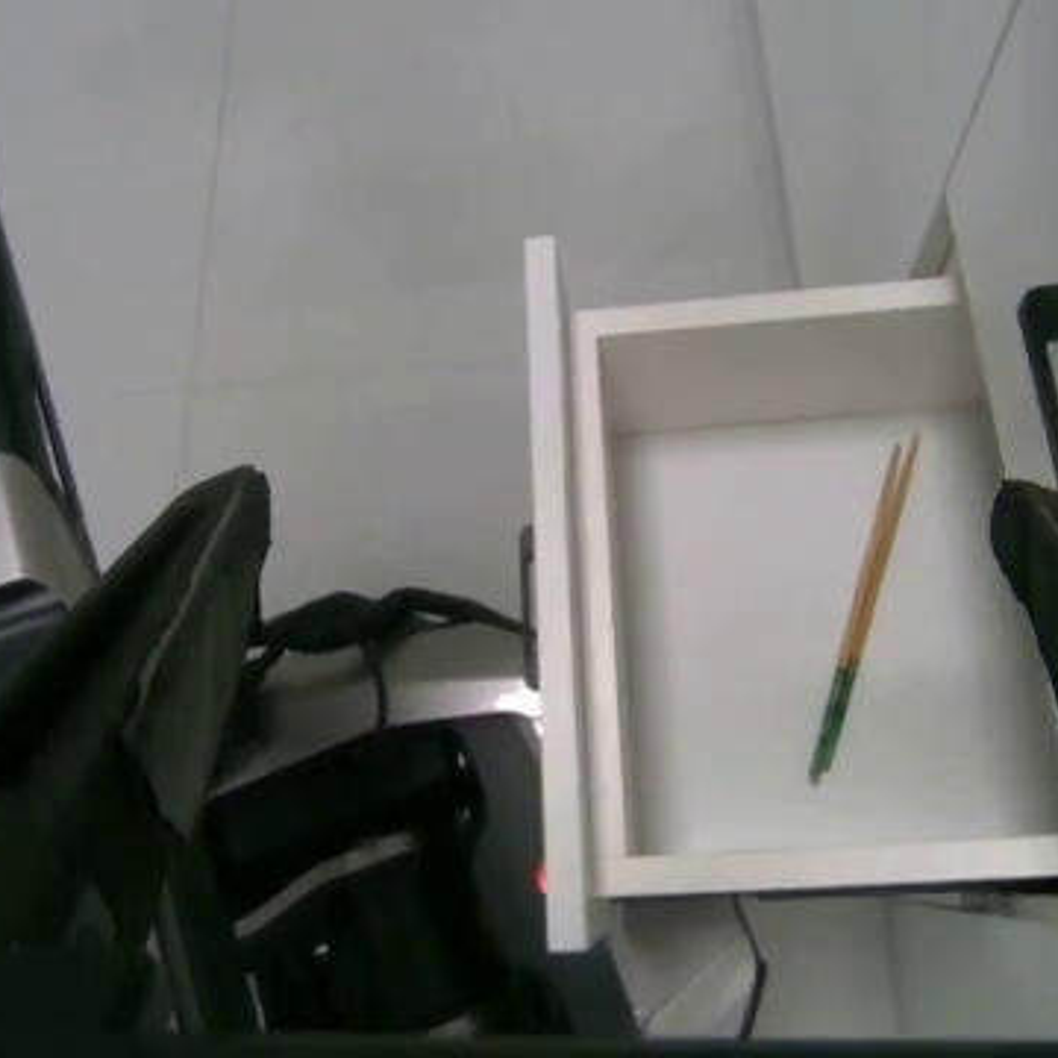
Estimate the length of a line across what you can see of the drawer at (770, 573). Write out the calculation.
Real size ≈ 32.3 cm
Edges: (731, 298), (815, 889)
Size in the image = √((815 - 731)² + (889 - 298)²) = 597 px
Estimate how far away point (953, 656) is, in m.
0.620
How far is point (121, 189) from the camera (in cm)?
138.9
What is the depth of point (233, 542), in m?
0.111
